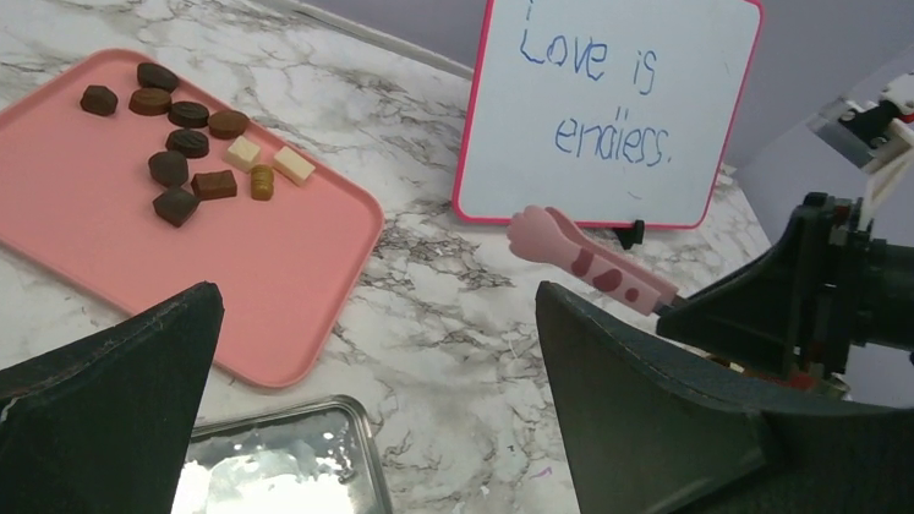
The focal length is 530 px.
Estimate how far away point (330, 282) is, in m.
0.46
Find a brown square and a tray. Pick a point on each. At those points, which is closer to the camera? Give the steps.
Brown square: at (215, 184), depth ≈ 45.0 cm
Tray: at (39, 178), depth ≈ 40.0 cm
Comparison: 40.0 < 45.0
Closer to the camera: tray
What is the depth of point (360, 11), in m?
0.70
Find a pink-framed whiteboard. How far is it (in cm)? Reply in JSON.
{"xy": [619, 39], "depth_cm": 57.5}
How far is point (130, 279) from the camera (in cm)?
38.9
